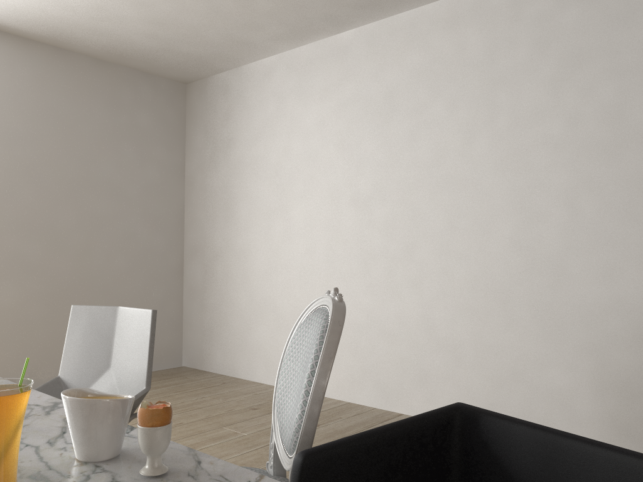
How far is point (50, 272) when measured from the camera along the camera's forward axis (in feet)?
12.6

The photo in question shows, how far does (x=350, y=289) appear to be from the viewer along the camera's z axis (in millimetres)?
3519

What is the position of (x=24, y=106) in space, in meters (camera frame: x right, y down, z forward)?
(-1.99, -0.90, 3.73)

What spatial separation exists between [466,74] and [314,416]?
246 centimetres

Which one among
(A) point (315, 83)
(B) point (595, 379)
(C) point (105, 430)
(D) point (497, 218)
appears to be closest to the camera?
(C) point (105, 430)

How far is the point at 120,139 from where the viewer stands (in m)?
4.26

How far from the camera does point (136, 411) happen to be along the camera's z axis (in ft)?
10.7

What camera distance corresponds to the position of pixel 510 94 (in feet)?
9.44

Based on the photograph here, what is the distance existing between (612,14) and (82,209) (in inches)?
138

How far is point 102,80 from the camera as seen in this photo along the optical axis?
415 cm

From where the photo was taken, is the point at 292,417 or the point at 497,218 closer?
the point at 292,417

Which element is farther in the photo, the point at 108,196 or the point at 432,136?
the point at 108,196

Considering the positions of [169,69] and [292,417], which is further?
[169,69]

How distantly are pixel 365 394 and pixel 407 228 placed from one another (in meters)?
1.05

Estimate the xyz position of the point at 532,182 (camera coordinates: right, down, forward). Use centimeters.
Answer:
(106, -29, 279)

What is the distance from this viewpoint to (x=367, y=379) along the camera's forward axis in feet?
11.2

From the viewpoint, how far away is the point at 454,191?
3.07 m

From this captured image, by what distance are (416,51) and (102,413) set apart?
115 inches

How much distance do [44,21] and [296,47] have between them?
161 centimetres

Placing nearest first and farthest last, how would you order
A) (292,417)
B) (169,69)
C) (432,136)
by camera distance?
(292,417), (432,136), (169,69)

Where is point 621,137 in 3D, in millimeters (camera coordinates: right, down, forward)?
(1366, -469, 2531)

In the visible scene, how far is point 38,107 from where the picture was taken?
3800 mm

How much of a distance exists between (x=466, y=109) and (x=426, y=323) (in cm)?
121
